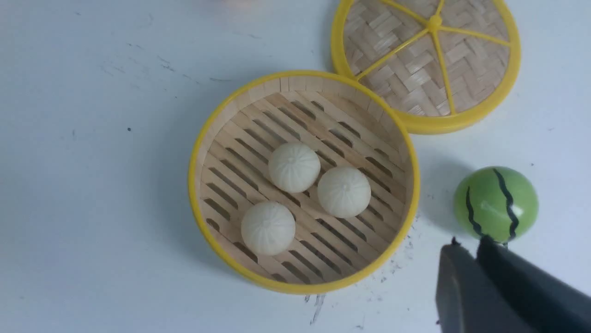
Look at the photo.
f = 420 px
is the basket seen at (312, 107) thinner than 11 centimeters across no
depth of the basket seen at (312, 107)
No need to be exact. It's roughly 45 centimeters from the lens.
